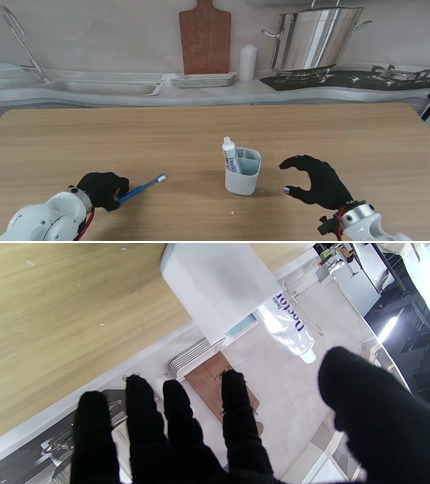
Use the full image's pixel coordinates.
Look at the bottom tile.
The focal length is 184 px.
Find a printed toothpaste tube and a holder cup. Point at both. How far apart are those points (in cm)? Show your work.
Printed toothpaste tube: pixel (289, 331), depth ≈ 21.8 cm
Holder cup: pixel (218, 286), depth ≈ 18.0 cm
Gap in the image plane ≈ 9.4 cm
Depth gap = 21.8 - 18.0 = 3.8 cm
Distance = √(gap in the image plane² + depth gap²) = √(9.4² + 3.8²) = 10.1 cm
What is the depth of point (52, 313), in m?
0.174
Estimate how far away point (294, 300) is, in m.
0.895
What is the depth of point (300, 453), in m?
0.664
